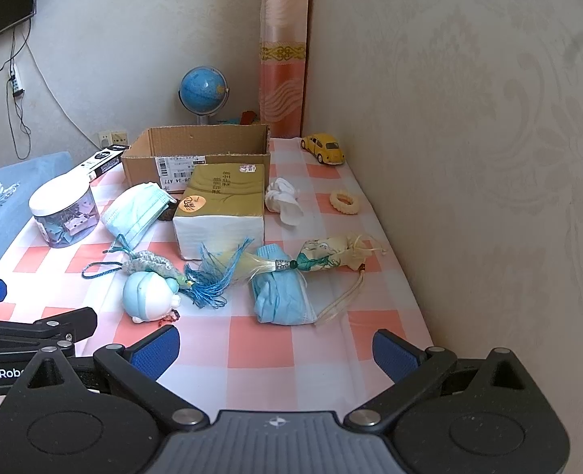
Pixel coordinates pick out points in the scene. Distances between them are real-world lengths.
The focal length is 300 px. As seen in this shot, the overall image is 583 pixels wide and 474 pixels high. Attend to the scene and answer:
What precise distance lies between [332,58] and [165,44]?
91.3 cm

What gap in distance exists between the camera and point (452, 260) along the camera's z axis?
0.851 feet

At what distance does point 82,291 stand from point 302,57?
3.090ft

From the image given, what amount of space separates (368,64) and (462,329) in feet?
1.39

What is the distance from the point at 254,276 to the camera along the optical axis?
284 mm

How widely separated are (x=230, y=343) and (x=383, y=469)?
0.23m

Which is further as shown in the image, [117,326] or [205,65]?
[205,65]

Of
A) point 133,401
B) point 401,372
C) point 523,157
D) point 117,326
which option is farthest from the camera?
point 117,326

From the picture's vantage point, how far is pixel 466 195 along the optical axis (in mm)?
239

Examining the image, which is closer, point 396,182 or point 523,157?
point 523,157

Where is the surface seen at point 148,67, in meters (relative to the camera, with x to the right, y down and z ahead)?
(-0.647, -0.804, 1.125)

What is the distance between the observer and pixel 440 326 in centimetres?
26.8

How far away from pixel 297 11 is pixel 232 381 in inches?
39.90

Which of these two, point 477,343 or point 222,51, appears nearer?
point 477,343

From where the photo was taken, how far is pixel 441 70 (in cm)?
24.9

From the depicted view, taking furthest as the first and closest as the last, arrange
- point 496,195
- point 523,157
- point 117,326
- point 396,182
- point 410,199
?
point 396,182, point 410,199, point 117,326, point 496,195, point 523,157

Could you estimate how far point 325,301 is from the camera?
11.54 inches

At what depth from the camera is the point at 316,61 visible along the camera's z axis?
792 millimetres

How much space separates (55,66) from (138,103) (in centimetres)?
54.3

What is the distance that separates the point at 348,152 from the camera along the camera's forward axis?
568 millimetres

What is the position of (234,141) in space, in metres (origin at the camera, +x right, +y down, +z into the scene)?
(-0.102, -0.174, 0.522)

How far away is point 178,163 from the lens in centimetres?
40.4

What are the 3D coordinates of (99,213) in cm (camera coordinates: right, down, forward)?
(-29.6, -4.2, 39.7)
